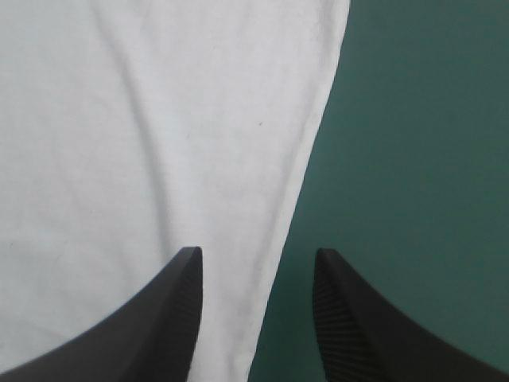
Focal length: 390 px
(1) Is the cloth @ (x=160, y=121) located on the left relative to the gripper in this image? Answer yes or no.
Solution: yes
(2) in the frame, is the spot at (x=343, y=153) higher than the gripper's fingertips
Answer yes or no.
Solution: yes
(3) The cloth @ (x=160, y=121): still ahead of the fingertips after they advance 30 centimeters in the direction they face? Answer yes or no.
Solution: no
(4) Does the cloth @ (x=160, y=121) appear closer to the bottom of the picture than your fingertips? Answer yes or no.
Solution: no
